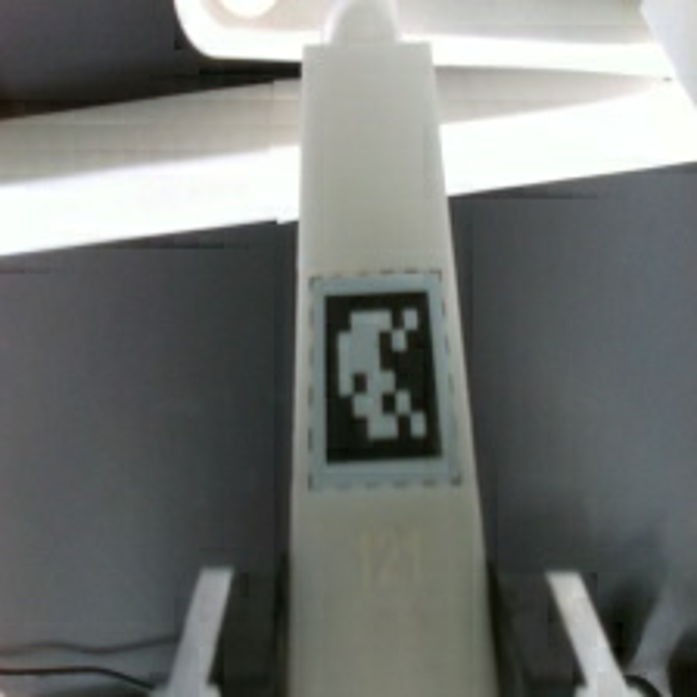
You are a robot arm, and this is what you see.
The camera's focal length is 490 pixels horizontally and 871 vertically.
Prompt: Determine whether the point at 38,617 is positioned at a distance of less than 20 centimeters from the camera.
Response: no

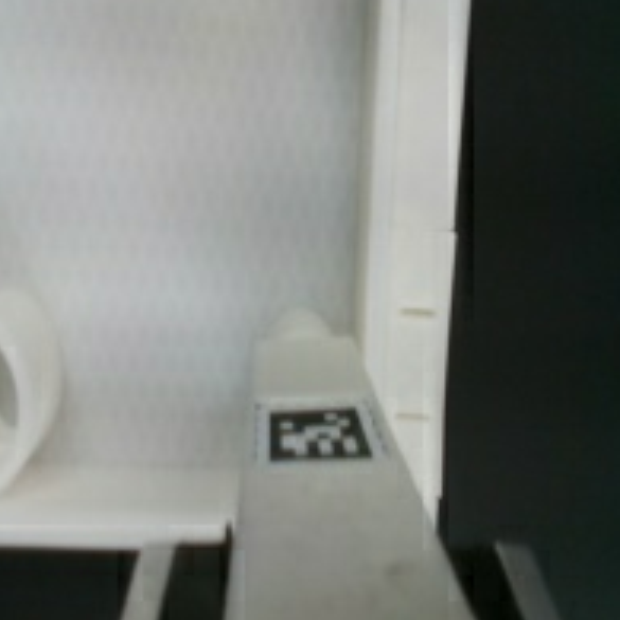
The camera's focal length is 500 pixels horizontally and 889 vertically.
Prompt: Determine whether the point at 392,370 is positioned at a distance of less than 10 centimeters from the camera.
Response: no

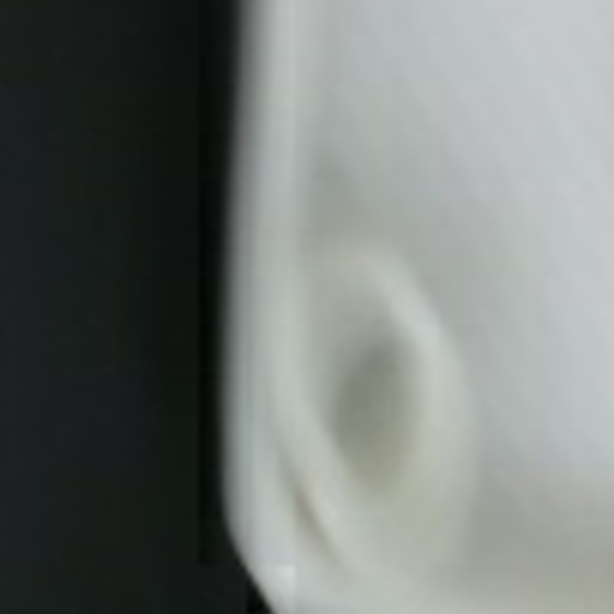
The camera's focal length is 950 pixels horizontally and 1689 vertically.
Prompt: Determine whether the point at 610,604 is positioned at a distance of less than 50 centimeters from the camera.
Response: yes

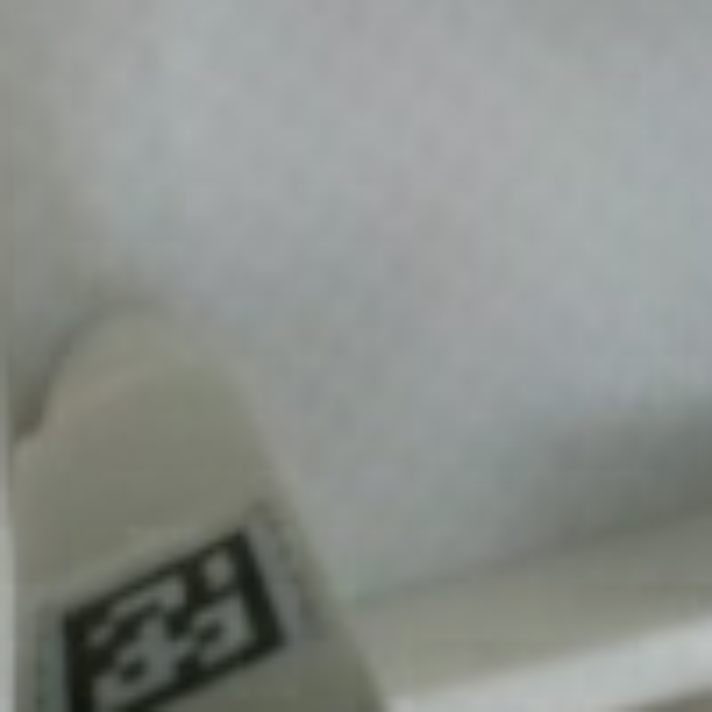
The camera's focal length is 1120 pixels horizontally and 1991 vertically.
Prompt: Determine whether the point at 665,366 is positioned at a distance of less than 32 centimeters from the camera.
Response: yes

